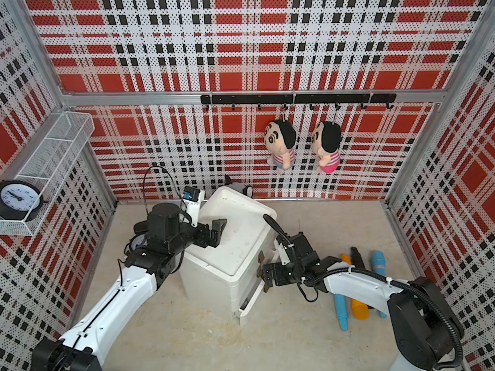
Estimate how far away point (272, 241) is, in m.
0.888
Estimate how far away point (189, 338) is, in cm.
87.9
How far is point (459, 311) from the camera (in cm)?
90.3
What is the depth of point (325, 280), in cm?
64.8
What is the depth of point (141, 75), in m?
0.876
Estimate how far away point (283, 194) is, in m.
1.277
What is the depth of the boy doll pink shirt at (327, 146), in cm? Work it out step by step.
Endpoints: (327, 121), (327, 172)
Actual span ≈ 16.9 cm
Apparent span = 172 - 121 = 51 px
Focal length ≈ 290 px
Depth = focal length × actual span / apparent span = 290 × 16.9 / 51 = 96.1 cm
